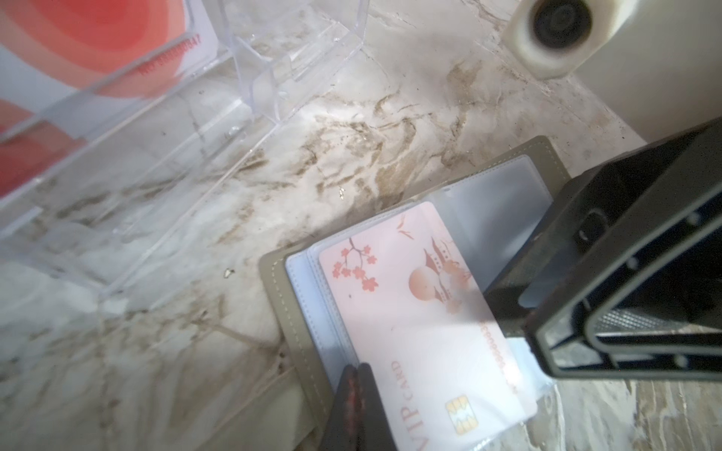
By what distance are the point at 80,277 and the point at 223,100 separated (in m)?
0.09

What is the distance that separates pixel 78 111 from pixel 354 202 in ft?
0.33

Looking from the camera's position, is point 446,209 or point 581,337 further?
point 446,209

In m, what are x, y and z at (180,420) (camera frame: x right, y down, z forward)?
(-0.057, 0.056, 0.082)

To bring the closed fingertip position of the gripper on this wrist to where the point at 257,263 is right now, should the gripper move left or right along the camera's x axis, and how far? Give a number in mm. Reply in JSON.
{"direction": "left", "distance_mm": 41}

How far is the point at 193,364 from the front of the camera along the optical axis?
8.8 centimetres

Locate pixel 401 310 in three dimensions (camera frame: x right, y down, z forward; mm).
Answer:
(17, 28, 98)

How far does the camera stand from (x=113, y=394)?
7.9 centimetres

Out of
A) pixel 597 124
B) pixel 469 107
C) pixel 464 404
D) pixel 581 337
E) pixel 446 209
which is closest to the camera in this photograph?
pixel 581 337

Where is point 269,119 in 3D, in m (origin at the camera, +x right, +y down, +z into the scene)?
(-0.045, -0.055, 0.130)

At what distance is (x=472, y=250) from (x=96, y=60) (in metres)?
0.15

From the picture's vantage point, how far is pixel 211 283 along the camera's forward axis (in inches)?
3.83

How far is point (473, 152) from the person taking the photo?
17.4 centimetres

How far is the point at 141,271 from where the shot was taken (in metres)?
0.09

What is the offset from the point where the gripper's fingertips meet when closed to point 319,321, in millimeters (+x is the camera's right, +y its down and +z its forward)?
(-15, -19, 3)

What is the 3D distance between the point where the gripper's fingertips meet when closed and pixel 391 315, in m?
0.03

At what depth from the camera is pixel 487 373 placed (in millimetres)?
94

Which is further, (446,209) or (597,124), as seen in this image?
(597,124)

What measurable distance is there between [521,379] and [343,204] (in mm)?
99

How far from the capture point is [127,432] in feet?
0.25

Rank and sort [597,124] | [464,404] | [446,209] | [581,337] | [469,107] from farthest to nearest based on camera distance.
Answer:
[597,124]
[469,107]
[446,209]
[464,404]
[581,337]

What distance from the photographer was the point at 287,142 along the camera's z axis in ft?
0.42

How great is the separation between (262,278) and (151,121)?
0.08 metres

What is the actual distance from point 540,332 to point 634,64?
0.10 m

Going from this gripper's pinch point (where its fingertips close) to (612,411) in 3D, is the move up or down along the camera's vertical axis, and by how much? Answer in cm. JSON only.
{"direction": "down", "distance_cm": 4.1}

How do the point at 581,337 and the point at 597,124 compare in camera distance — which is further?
the point at 597,124

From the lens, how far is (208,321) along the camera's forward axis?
9.3 cm
